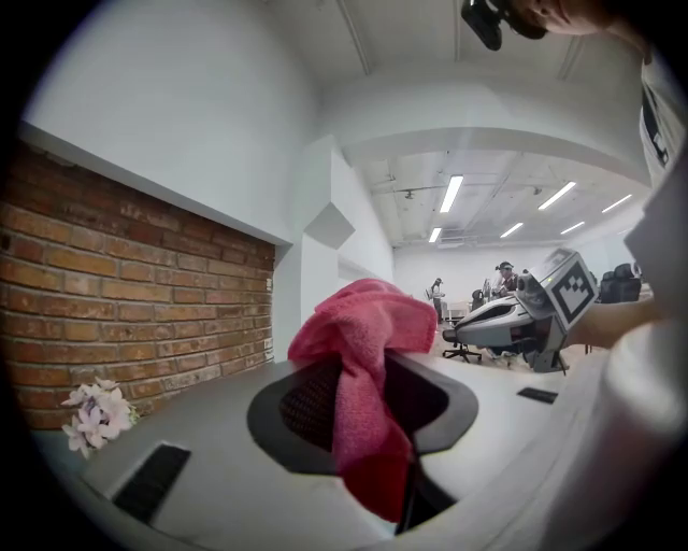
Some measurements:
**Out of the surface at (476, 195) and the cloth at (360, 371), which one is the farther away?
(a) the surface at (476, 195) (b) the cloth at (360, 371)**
a

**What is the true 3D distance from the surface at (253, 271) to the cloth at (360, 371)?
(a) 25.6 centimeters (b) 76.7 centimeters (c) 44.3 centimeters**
b

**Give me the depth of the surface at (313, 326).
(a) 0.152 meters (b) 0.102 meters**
b

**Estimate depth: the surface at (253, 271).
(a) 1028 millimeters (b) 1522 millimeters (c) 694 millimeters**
c

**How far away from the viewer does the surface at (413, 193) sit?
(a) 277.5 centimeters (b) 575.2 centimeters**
a

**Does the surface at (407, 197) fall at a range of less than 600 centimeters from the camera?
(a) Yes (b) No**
a

